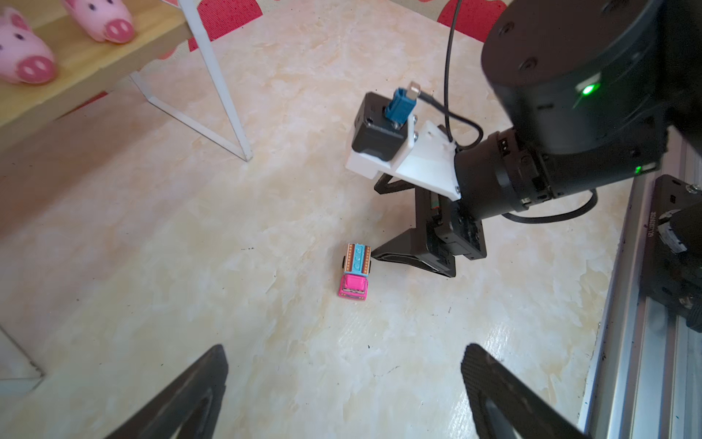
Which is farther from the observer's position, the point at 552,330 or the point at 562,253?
the point at 562,253

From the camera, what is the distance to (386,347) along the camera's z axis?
24.4 centimetres

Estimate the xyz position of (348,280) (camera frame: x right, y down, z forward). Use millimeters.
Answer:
(3, 62, 246)

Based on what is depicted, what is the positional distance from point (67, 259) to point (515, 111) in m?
0.425

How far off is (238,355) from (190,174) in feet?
0.734

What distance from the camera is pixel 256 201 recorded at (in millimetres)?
313

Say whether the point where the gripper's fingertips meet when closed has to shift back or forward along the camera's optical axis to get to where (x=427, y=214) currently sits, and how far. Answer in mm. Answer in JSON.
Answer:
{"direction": "forward", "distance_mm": 99}

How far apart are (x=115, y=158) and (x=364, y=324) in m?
0.384

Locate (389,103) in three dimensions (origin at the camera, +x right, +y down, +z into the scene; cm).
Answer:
(2.9, -6.9, 16.4)

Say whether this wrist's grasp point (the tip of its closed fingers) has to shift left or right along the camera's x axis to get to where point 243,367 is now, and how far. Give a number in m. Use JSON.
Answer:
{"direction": "left", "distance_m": 0.095}

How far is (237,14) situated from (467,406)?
700 millimetres

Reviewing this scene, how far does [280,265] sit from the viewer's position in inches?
10.88

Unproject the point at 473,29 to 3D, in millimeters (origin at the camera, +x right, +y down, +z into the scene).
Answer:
(292, -395, 560)

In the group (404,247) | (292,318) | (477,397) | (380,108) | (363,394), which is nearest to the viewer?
(477,397)

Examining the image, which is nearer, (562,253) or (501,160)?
(501,160)

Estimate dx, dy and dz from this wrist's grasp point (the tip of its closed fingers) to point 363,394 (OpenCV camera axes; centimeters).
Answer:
(1.8, 10.4, 13.1)

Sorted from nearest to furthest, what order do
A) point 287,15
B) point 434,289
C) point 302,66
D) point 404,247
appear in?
point 404,247 → point 434,289 → point 302,66 → point 287,15

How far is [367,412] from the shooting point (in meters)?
0.219

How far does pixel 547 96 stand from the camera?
0.339 ft

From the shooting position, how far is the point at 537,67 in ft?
0.339

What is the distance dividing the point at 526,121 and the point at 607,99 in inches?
1.09

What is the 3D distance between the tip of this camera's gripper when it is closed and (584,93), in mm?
137

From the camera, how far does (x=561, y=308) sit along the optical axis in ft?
0.886

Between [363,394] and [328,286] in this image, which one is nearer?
[363,394]

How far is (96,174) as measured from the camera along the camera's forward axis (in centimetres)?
32.0

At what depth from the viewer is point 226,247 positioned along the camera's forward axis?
284mm

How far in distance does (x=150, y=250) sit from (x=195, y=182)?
0.092 meters
